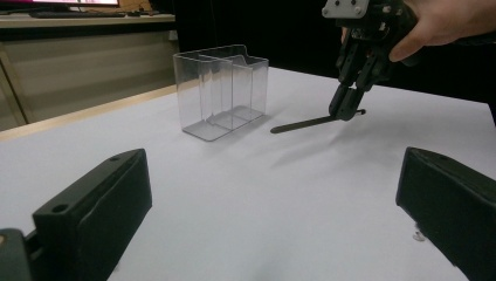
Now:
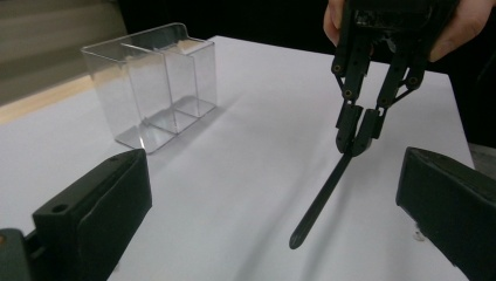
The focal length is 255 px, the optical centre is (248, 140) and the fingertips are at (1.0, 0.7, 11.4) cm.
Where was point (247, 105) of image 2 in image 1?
[290, 115]
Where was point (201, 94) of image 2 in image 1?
[253, 104]
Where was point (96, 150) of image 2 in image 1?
[166, 137]
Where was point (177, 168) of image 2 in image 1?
[231, 153]
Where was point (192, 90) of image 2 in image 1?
[247, 98]
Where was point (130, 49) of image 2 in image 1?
[205, 59]
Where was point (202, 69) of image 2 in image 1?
[258, 81]
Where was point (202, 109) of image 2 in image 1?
[254, 115]
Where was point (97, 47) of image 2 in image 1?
[183, 55]
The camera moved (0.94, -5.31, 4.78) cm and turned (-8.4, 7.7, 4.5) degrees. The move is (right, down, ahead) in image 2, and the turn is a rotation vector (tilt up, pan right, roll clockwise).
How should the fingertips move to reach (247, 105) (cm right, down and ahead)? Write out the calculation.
Same point in image 1: (290, 115)
Lens distortion: small
With the camera's turn undone = (290, 115) rotated by (8.4, -7.7, -4.5) degrees = (252, 75)
Parallax in y = 75 - 105 = -30 px
Pixels from centre = 75 - 140 = -65 px
Depth = (focal length * move down - pixels from centre * move ahead) / parallax = (255 * (-5.31) - (-65) * 4.78) / (-30) = (-1354.05 - (-310.7)) / (-30) = -1043.35 / (-30) = 34.8 cm
Right of the camera = (x - centre x) * depth / focal length = (247 - 248) * 34.8 / 255 = -0.1 cm
Down from the camera = (y - centre y) * depth / focal length = (105 - 140) * 34.8 / 255 = -4.8 cm
Offset = (right, down, depth) - fingertips = (-0.1, -4.8, 34.8) - (1.0, 0.7, 11.4) = (-1.1, -5.5, 23.4) cm
Between the fingers? no
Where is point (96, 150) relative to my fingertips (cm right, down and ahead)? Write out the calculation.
Same point in image 1: (166, 137)
Lens distortion: small
With the camera's turn undone = (166, 137) rotated by (8.4, -7.7, -4.5) degrees = (124, 106)
Parallax in y = 106 - 150 = -44 px
Pixels from centre = 106 - 140 = -34 px
Depth = (focal length * move down - pixels from centre * move ahead) / parallax = (255 * (-5.31) - (-34) * 4.78) / (-44) = (-1354.05 - (-162.52)) / (-44) = -1191.53 / (-44) = 27.1 cm
Right of the camera = (x - centre x) * depth / focal length = (96 - 248) * 27.1 / 255 = -16.2 cm
Down from the camera = (y - centre y) * depth / focal length = (150 - 140) * 27.1 / 255 = 1.1 cm
Offset = (right, down, depth) - fingertips = (-16.2, 1.1, 27.1) - (1.0, 0.7, 11.4) = (-17.2, 0.4, 15.7) cm
Between the fingers? no
